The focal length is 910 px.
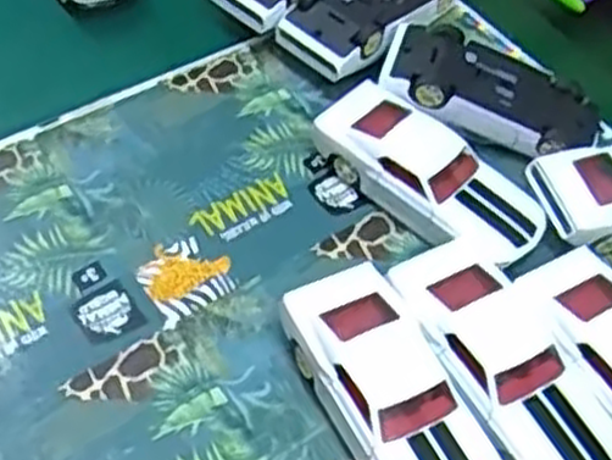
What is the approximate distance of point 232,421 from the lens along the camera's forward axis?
16.00 inches

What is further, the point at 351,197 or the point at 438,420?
the point at 351,197

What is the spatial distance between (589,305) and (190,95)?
0.249 meters

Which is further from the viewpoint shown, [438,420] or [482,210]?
[482,210]

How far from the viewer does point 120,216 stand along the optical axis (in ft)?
1.526

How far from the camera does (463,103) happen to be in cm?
50.6

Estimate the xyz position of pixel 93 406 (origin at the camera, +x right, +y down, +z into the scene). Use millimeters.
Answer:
(-95, 79, 402)

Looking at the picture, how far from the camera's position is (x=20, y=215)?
459 mm

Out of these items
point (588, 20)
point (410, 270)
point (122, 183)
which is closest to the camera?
point (410, 270)

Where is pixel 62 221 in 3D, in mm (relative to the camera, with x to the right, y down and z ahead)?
(-124, -4, 458)

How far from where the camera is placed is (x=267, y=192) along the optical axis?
490mm

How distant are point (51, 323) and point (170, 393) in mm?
66

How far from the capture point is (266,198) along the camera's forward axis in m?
0.488

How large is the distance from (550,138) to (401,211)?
0.099m

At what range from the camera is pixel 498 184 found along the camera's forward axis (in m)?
0.487

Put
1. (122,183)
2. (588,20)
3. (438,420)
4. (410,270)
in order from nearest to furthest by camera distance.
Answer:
1. (438,420)
2. (410,270)
3. (122,183)
4. (588,20)

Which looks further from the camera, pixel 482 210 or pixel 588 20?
pixel 588 20

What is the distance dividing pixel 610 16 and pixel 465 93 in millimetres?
192

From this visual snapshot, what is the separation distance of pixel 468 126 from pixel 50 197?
233mm

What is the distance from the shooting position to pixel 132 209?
0.470 meters

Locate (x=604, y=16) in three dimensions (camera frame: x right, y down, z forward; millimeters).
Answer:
(205, -147, 629)

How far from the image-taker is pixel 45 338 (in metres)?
0.418

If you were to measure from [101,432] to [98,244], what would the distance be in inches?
4.00
